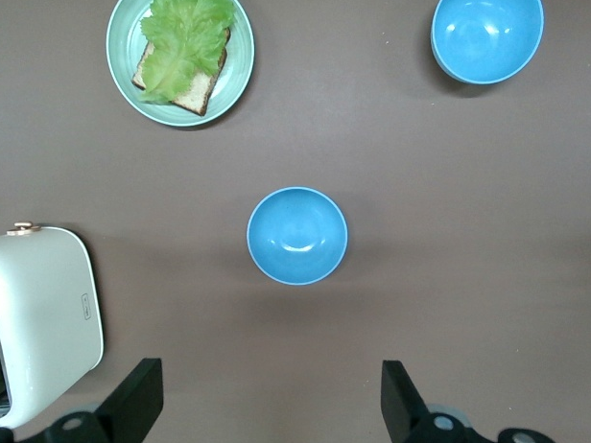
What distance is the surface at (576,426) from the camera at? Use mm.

575

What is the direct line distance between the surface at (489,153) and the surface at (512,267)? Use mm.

172

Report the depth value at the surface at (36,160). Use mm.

554

